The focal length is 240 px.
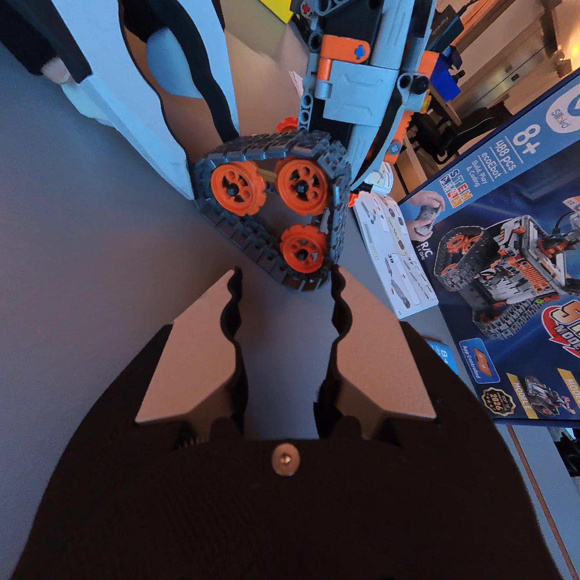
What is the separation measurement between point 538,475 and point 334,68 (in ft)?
1.650

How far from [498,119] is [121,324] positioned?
3492 millimetres

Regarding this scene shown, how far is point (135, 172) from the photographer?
0.485ft

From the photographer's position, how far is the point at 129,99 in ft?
0.350

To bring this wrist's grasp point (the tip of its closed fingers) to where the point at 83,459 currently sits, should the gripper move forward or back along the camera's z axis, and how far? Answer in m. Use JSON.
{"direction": "back", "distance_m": 0.099}

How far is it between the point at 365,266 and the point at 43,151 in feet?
0.837

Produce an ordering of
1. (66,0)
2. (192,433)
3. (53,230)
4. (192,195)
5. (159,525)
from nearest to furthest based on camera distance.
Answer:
(159,525)
(192,433)
(66,0)
(53,230)
(192,195)

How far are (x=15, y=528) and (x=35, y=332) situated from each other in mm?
63

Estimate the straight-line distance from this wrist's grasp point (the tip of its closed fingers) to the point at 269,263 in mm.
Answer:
27

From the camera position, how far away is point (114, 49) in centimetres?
9.9

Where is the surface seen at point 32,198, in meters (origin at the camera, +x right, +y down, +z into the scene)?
(-0.119, -0.042, 0.112)

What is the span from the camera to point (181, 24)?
4.80 inches

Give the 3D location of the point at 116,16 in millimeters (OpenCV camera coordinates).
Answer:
(-69, -109, 97)

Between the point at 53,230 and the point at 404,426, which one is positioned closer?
the point at 404,426

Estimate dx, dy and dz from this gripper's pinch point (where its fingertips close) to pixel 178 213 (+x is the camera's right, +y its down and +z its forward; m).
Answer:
(-0.069, -0.035, 0.001)

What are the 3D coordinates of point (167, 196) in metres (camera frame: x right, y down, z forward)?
(-0.078, -0.060, 0.154)

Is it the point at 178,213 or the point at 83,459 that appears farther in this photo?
the point at 178,213

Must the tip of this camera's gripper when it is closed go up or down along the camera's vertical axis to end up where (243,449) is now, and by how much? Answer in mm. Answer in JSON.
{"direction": "down", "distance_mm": 47}

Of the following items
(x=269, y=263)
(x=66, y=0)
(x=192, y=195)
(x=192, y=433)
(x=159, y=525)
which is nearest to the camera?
(x=159, y=525)

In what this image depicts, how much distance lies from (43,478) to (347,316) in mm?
122

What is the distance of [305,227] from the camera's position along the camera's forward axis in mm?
144

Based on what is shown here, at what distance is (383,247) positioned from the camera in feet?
0.984

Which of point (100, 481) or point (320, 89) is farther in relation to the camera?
point (320, 89)

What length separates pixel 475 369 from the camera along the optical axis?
0.998ft

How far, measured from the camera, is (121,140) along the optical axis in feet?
0.493

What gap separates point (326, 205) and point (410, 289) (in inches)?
8.79

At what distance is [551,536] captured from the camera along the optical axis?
27.8 cm
